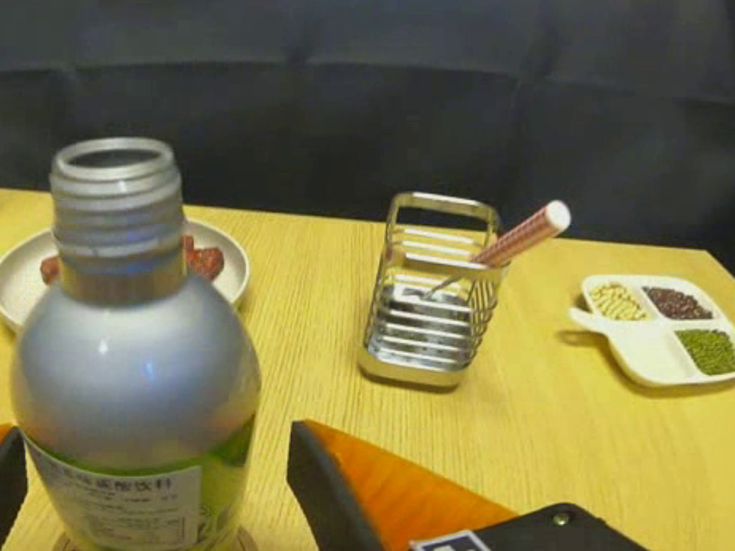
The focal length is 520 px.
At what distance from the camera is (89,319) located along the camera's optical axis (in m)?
0.09

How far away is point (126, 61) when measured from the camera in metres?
0.53

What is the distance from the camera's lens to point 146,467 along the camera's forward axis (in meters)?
0.09

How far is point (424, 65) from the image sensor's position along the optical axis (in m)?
0.55

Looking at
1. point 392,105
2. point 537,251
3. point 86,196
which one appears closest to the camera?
point 86,196

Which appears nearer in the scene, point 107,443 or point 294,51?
point 107,443

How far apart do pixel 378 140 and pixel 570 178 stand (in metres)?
0.26

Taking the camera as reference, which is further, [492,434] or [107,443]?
[492,434]

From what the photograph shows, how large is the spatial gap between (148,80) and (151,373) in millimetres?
576

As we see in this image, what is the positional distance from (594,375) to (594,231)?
0.37 metres

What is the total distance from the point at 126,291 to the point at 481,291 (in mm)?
227

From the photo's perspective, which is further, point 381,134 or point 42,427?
point 381,134

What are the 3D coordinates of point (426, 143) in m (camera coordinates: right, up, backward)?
(0.076, 0.171, -0.596)

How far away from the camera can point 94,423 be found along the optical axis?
0.08m

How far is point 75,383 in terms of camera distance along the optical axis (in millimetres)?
84

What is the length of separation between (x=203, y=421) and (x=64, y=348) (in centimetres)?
3.2

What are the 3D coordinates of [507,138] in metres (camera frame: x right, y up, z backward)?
(0.179, 0.176, -0.596)

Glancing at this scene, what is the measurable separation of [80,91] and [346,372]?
1.716 feet

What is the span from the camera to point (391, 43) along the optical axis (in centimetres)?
53.7

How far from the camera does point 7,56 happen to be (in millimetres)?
505

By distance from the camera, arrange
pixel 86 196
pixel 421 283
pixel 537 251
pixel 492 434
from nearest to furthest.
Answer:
pixel 86 196 < pixel 492 434 < pixel 421 283 < pixel 537 251

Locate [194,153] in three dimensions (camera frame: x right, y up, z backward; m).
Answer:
(-0.204, 0.171, -0.587)

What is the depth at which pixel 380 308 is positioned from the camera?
0.30 m
